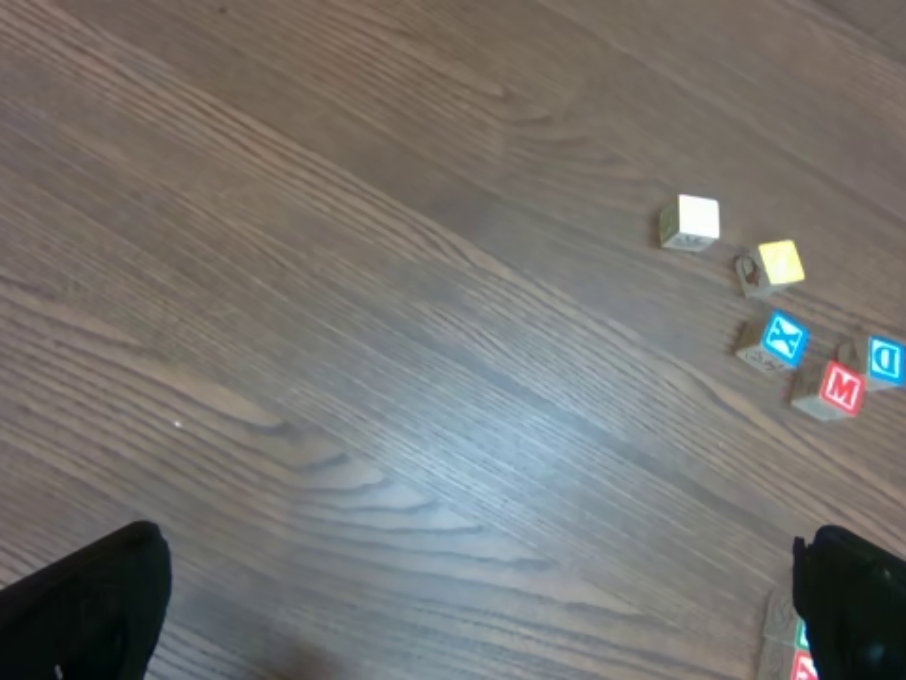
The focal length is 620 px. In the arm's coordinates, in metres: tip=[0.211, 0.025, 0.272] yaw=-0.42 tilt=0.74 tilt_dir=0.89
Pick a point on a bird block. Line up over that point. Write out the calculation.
Bird block: pixel (689, 220)
Spot straight below the gripper: (367, 513)
Error right in the picture: about 0.206 m
Error up in the picture: about 0.196 m
Picture right, in the arm's axes = (cos(yaw), sin(yaw)) = (cos(-0.42), sin(-0.42)) = (0.913, -0.408)
Picture up, in the arm's axes = (-sin(yaw), cos(yaw)) = (0.408, 0.913)
Move = error right * picture right + error up * picture up = 0.206 * (0.913, -0.408) + 0.196 * (0.408, 0.913) = (0.268, 0.095) m
Goal = tip + move = (0.211, 0.025) + (0.268, 0.095) = (0.479, 0.120) m
Distance to move = sqrt(0.268^2 + 0.095^2) = 0.284 m
Lined up to begin with (within 0.02 m)? 0.284 >= 0.02, so no
